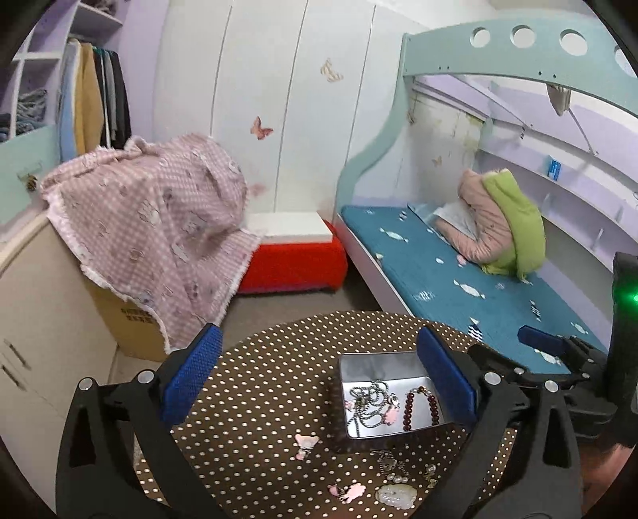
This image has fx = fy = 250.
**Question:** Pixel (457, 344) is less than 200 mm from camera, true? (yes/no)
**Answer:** no

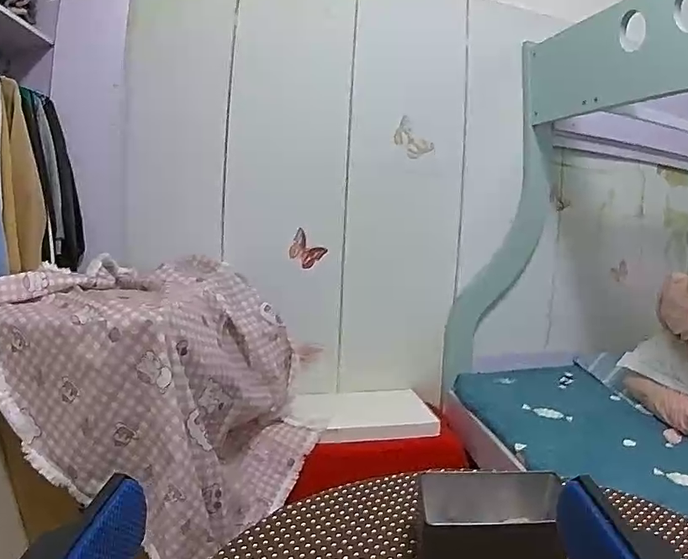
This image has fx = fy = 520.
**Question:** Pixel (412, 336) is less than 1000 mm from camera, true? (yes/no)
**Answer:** no

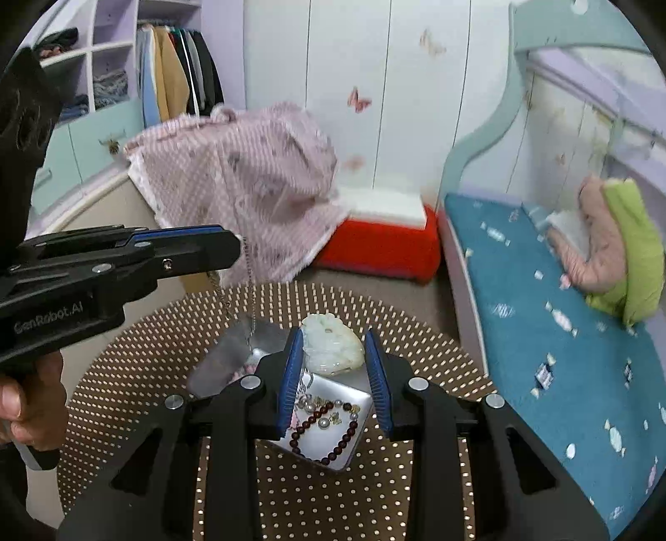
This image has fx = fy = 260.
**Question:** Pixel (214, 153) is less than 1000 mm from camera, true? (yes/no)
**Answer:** yes

